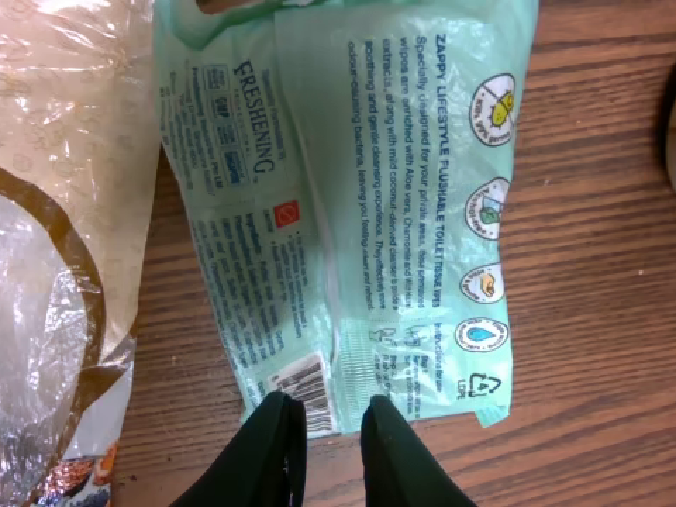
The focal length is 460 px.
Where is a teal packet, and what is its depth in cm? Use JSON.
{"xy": [338, 100], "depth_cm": 8.0}
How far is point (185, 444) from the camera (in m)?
0.15
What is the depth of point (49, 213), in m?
0.10
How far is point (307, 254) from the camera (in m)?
0.10
